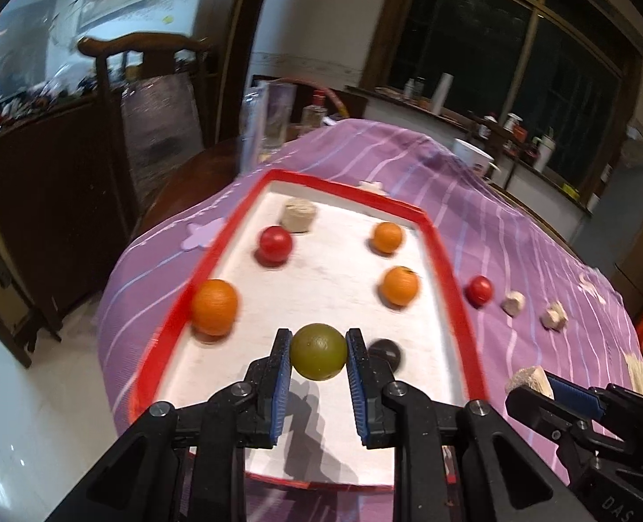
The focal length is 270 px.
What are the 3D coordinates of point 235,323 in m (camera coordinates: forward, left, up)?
(0.179, 0.060, -0.043)

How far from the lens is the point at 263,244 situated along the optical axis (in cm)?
21.9

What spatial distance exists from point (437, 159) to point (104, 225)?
102.9 cm

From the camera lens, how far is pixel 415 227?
0.33 meters

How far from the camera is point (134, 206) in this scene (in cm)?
49.4

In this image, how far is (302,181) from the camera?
0.32 metres

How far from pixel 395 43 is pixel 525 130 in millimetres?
991

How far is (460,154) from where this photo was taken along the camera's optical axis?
1.788 ft

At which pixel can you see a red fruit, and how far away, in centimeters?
(275, 244), 21.9 centimeters

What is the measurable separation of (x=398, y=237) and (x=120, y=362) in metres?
0.28

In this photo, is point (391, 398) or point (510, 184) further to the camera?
point (510, 184)

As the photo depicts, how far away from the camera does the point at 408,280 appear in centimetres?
21.5

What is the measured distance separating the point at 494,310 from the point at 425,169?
1.232 feet

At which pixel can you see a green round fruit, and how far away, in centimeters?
(318,350), 10.6 centimeters

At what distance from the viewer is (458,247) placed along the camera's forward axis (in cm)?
33.7

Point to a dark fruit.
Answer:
[386,352]

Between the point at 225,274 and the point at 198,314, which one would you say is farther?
the point at 225,274

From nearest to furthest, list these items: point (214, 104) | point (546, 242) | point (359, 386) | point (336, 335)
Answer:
point (359, 386), point (336, 335), point (546, 242), point (214, 104)

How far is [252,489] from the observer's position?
0.10 m

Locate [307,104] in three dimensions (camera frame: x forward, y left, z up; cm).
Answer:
(153.8, 8.9, 100.5)

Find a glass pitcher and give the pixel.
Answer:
(259, 120)

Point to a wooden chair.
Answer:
[152,100]

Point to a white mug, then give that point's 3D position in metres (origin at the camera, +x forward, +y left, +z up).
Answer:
(472, 156), at (0.526, -0.349, 0.243)
